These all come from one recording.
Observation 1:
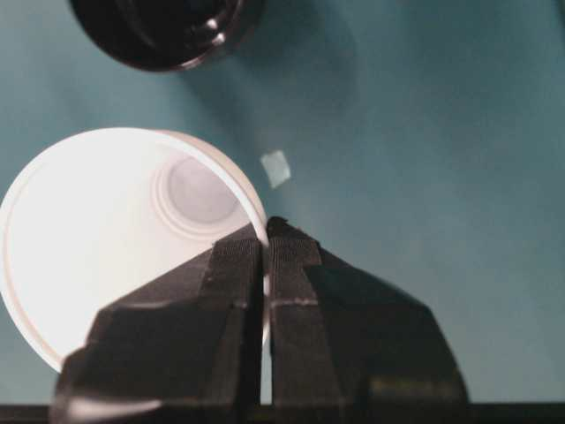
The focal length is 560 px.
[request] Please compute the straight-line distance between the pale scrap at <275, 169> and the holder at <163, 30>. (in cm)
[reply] 8.8 cm
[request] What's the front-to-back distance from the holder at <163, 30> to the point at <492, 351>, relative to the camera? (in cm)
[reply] 5.4 cm
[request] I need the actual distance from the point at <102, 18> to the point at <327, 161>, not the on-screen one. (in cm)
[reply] 12.7 cm
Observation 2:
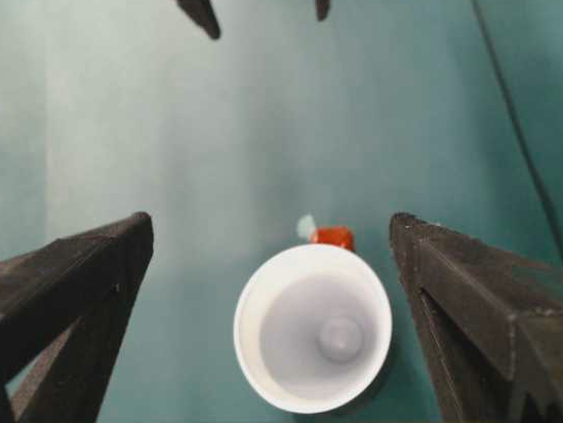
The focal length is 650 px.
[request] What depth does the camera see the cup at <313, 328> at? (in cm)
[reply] 38.5 cm
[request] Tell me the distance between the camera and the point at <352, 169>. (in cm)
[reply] 44.3 cm
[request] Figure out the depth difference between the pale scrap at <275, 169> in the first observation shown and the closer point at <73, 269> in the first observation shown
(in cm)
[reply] 13.9 cm
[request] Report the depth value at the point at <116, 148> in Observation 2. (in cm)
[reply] 48.2 cm
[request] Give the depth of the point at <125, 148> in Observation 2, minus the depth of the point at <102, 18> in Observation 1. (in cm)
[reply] 25.6 cm
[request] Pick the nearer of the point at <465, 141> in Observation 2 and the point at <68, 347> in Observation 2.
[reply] the point at <68, 347> in Observation 2
